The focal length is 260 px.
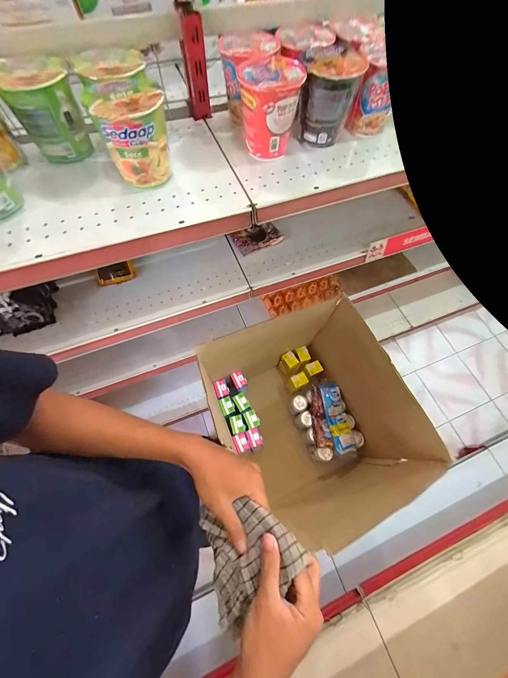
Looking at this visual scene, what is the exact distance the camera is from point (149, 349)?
82.1 centimetres

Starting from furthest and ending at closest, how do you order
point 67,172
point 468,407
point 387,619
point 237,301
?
point 468,407 → point 387,619 → point 237,301 → point 67,172

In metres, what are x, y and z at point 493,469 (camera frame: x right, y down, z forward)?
(1.111, 0.604, 1.208)

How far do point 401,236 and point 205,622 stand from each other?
143.0 cm

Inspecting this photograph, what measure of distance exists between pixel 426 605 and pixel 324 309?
0.913 meters

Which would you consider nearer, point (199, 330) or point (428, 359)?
point (199, 330)

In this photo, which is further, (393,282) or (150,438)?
(393,282)

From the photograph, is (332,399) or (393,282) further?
(393,282)

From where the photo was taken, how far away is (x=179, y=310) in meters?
0.622

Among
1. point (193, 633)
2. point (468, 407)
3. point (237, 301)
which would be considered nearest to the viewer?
point (237, 301)

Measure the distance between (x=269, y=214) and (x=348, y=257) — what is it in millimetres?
333

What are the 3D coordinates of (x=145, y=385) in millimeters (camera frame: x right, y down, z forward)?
(-485, 207, 1169)

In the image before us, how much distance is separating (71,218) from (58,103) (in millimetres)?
165

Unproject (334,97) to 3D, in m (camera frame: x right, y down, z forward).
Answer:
(0.131, -0.394, 0.426)

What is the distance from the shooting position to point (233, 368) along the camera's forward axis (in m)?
0.809

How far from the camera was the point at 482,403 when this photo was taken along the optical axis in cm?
140.9

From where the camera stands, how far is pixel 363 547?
3.542ft

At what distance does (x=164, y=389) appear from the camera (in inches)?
47.28

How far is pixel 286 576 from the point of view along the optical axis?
287 millimetres

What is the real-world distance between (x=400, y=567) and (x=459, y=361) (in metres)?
1.168

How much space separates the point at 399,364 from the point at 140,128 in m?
1.566

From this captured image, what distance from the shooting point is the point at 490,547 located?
0.795 metres

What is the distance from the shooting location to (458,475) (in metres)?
1.192
